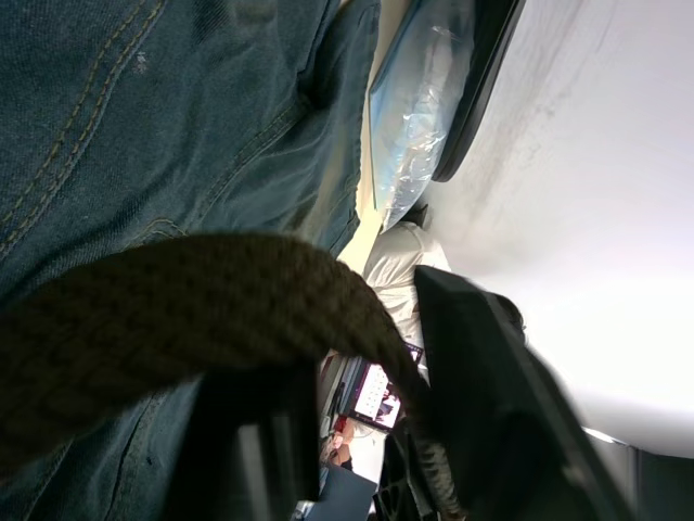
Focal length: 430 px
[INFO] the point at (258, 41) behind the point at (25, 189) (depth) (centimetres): 9.5
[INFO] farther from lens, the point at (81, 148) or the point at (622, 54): point at (622, 54)
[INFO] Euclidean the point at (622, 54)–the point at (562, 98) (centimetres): 11.0
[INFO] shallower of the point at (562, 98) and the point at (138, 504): point at (138, 504)
